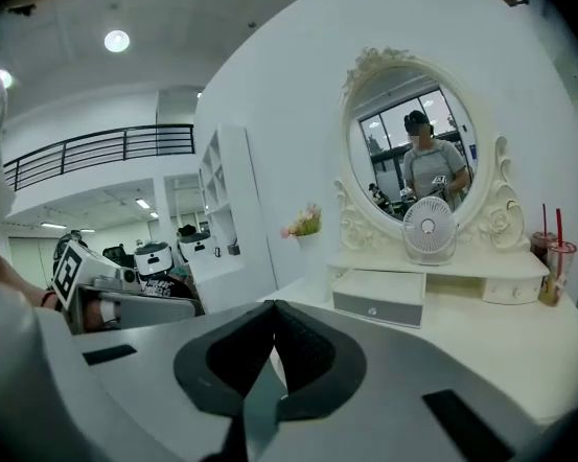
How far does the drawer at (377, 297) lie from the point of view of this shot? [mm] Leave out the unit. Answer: 356
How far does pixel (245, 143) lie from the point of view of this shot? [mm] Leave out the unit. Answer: 1175
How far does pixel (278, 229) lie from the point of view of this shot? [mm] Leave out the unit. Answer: 1111
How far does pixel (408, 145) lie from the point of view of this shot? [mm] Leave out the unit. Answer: 445
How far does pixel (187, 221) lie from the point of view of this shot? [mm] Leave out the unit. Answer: 4141
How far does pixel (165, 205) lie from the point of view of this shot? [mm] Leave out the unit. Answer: 2462
